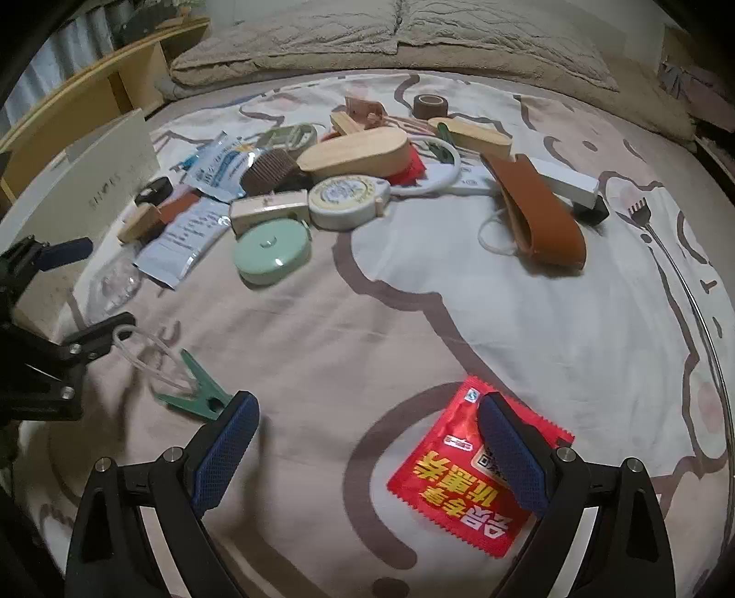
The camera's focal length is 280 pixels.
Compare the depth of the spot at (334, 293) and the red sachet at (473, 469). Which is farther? spot at (334, 293)
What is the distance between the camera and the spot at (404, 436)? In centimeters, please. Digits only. 11
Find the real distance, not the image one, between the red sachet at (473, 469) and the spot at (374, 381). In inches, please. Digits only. 2
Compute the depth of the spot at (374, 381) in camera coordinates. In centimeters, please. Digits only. 13
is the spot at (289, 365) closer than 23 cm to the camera Yes
